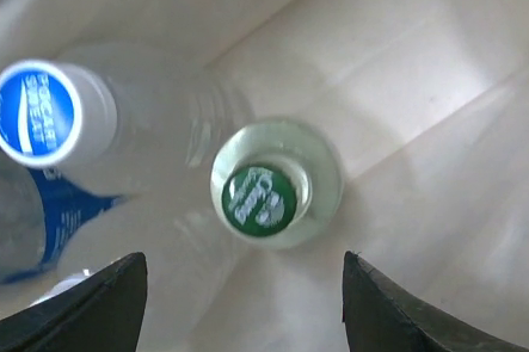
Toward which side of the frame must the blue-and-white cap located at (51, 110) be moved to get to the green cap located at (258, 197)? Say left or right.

right

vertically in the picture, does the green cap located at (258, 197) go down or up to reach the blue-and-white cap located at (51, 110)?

up

